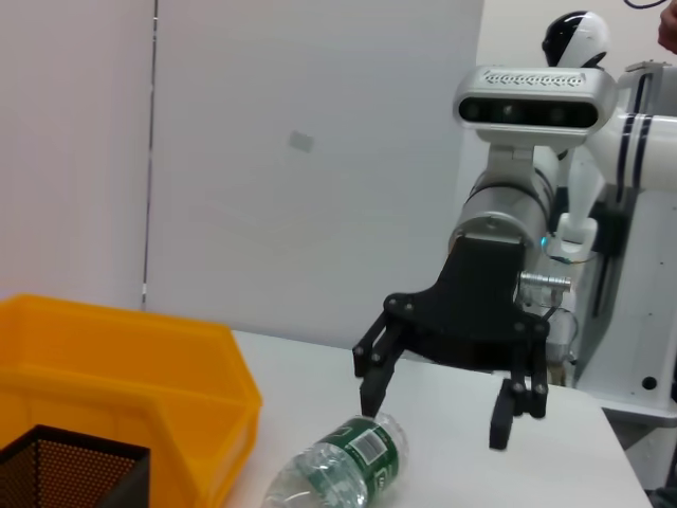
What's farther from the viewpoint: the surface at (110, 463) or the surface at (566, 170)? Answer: The surface at (566, 170) is farther.
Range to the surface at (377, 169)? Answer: Depth: 0.792 m.
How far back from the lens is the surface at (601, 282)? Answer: Depth: 1.938 m.
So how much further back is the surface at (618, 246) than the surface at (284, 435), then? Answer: Estimated 1.312 m.
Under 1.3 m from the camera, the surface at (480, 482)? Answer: yes
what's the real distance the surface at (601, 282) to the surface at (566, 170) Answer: I'd say 0.351 m.
